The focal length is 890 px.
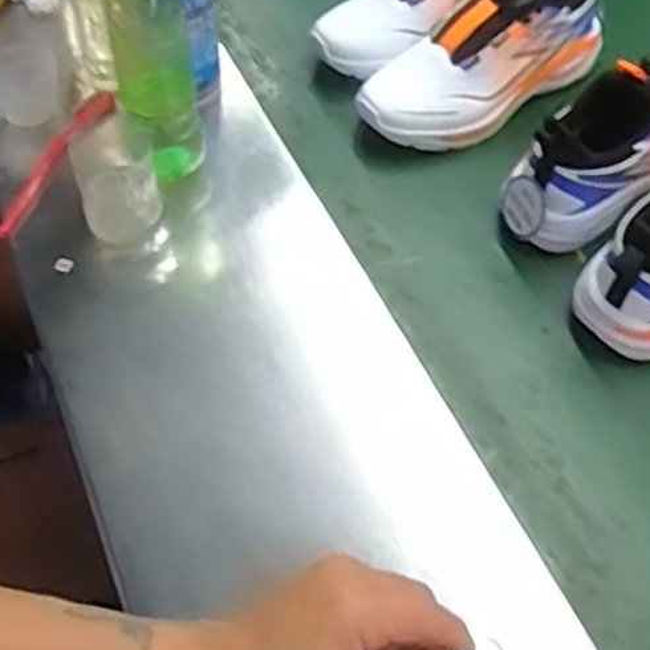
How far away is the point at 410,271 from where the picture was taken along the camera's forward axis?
2.342 ft

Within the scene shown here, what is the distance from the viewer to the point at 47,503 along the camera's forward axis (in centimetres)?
91.1

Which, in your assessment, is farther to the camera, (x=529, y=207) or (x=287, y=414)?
(x=529, y=207)

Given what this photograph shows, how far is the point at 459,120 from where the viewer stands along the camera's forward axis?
0.766m

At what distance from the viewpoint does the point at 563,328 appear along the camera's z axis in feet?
2.271

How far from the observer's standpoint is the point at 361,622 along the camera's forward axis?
0.471 metres

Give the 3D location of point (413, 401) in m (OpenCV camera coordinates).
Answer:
(0.062, 0.052, 0.641)

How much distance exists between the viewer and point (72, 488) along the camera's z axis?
0.916 m

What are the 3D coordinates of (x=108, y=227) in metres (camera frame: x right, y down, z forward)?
(-0.171, -0.078, 0.700)

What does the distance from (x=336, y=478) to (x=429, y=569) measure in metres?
0.079

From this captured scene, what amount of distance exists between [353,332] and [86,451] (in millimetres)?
207

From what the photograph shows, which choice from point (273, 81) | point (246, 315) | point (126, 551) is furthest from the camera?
point (273, 81)

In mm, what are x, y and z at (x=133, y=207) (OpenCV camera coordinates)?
(-146, -90, 676)

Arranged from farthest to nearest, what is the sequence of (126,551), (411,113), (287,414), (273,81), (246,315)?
(273,81), (411,113), (246,315), (287,414), (126,551)

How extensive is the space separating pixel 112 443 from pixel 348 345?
181 mm

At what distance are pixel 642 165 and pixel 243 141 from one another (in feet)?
1.072

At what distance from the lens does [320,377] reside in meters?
0.643

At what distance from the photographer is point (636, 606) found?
0.573m

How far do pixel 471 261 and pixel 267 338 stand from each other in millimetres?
181

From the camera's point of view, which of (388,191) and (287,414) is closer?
(287,414)

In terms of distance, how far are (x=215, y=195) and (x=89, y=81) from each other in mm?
176

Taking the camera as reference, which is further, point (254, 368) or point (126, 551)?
point (254, 368)

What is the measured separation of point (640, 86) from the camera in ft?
2.183
